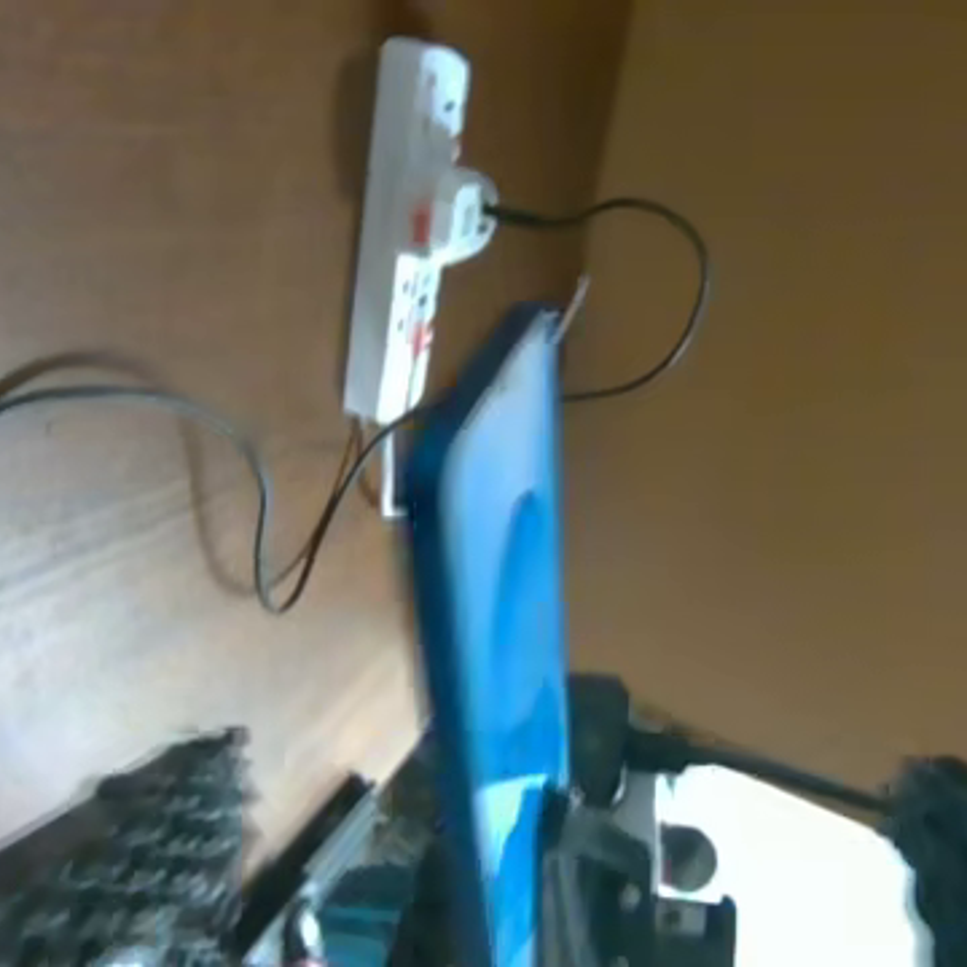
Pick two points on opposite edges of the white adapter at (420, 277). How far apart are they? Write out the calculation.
Physical size ~ 20.4 cm
Edges: (405, 413), (447, 50)
Apparent size = sqrt((447 - 405)**2 + (413 - 50)**2) = 365 px
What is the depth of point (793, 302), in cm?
80.7
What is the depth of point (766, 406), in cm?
84.5
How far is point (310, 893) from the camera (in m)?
0.628
